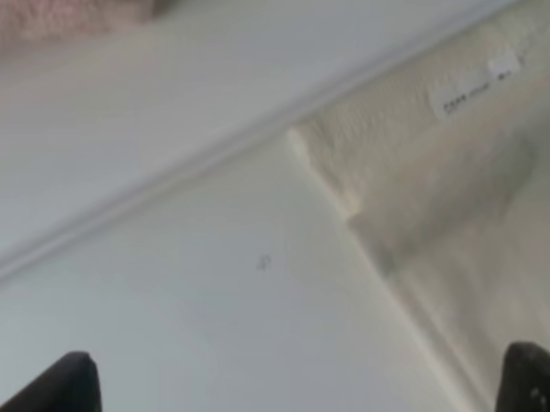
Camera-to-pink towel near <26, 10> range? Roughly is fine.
15 cm.
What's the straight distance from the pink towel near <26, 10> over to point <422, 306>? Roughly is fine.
~13 cm
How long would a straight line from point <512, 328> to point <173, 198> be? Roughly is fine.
Just about 11 cm.
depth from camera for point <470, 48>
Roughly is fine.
Approximately 19 cm.
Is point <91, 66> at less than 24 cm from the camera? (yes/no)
Yes
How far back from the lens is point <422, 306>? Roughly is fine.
Somewhere near 19 cm.
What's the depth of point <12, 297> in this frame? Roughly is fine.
It's about 19 cm away.
